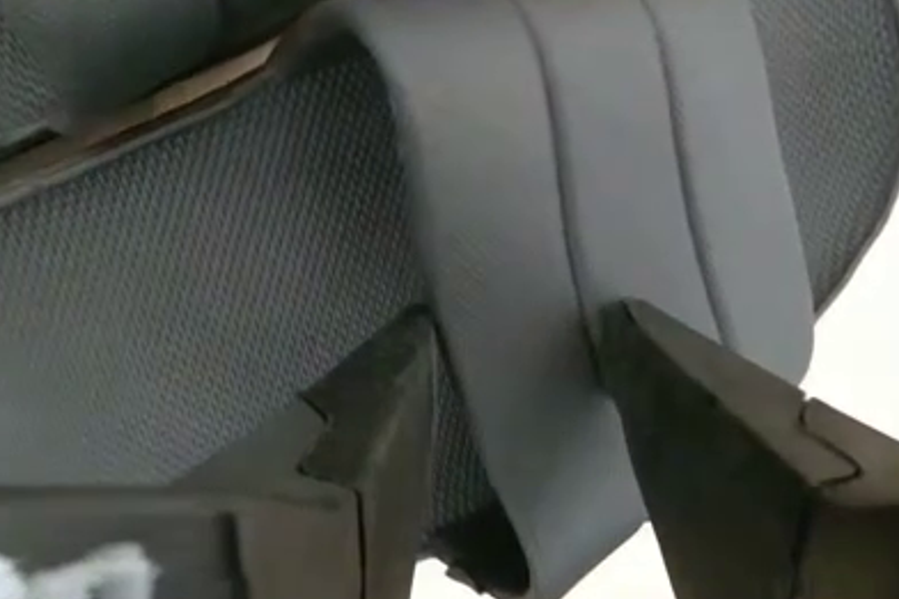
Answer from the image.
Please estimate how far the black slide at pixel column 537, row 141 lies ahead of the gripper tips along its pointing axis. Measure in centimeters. around 1.0 cm
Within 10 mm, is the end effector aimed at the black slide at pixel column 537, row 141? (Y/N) N
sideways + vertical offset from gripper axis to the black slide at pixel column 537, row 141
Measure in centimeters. right: 0.2 cm, then up: 2.6 cm
